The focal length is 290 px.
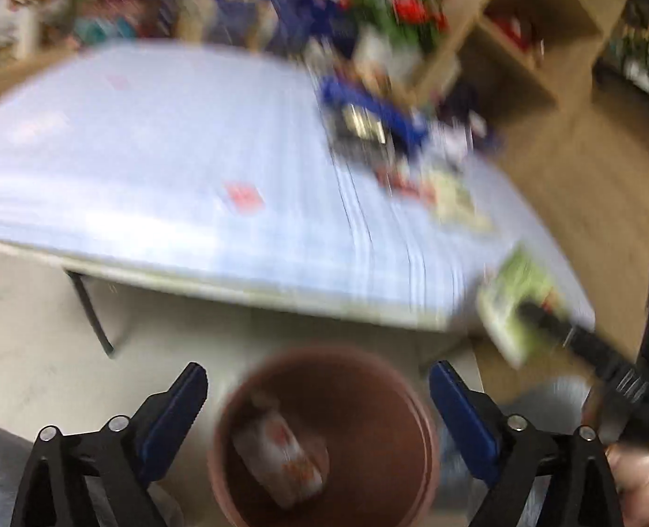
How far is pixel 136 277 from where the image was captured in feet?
0.50

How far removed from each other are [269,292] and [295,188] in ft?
0.29

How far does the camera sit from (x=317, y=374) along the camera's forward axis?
35.4cm

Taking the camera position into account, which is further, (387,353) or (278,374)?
(387,353)

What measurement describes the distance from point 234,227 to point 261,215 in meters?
0.02

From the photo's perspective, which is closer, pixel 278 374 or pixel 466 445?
pixel 466 445

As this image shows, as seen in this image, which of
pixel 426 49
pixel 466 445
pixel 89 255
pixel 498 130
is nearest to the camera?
pixel 466 445

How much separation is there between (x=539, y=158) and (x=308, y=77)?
2.560 ft

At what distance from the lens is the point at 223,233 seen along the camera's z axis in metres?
0.17

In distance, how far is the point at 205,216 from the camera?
17.0cm

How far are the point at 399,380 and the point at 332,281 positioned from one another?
20.6 cm

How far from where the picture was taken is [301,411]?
1.520 ft

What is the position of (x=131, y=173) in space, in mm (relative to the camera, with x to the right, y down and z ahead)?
(-135, -66, 164)

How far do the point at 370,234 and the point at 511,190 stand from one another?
0.71m

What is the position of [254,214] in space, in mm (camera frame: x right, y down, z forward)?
(-46, -32, 185)

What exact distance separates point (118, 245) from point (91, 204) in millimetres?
38

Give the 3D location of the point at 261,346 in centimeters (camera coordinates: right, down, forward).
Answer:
(-14.6, 19.4, 64.3)

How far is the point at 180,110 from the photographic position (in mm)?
243

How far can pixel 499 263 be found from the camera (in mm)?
308

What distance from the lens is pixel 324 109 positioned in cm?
32.4

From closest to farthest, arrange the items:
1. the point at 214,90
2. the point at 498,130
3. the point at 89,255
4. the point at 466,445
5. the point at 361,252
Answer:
the point at 466,445 → the point at 89,255 → the point at 361,252 → the point at 214,90 → the point at 498,130

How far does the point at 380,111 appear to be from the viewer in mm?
305

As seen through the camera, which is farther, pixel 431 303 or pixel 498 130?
pixel 498 130
